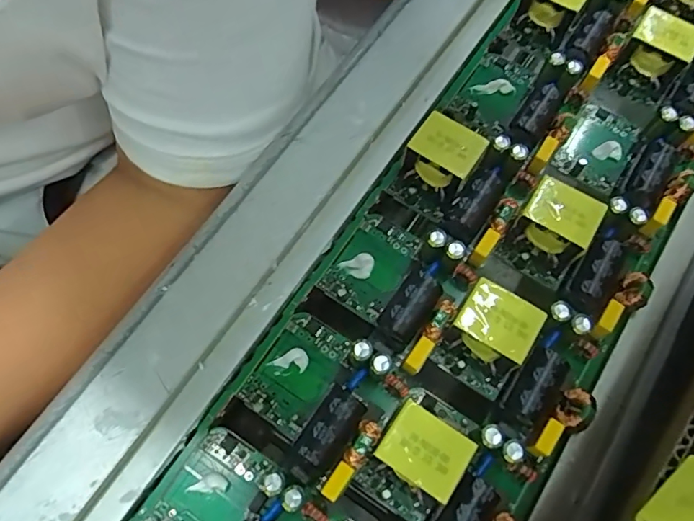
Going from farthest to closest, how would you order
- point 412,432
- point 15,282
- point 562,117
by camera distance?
point 562,117 > point 15,282 > point 412,432

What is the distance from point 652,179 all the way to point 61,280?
0.251 m

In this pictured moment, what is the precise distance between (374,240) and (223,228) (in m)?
0.065

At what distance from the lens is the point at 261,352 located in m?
0.206

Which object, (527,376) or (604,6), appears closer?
(527,376)

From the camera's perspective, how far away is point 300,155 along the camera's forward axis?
227mm

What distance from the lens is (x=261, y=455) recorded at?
188mm

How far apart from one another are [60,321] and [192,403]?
0.224 feet

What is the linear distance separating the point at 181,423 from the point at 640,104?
252mm

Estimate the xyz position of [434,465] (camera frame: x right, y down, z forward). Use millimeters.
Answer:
(30, 69, 168)

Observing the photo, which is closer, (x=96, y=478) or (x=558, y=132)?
(x=96, y=478)

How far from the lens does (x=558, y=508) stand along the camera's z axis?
175 millimetres

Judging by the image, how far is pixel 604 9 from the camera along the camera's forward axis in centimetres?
25.5

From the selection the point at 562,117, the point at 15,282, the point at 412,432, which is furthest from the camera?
the point at 562,117

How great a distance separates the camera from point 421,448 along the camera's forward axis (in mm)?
170

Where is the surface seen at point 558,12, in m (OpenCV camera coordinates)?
(0.101, -0.118, 0.250)

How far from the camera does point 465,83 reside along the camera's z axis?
25.5cm

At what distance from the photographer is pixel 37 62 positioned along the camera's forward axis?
182 mm

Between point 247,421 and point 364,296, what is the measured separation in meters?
0.069

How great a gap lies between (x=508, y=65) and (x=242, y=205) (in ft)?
0.495

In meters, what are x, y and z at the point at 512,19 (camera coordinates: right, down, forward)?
(0.084, -0.122, 0.266)

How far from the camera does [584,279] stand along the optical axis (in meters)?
0.202
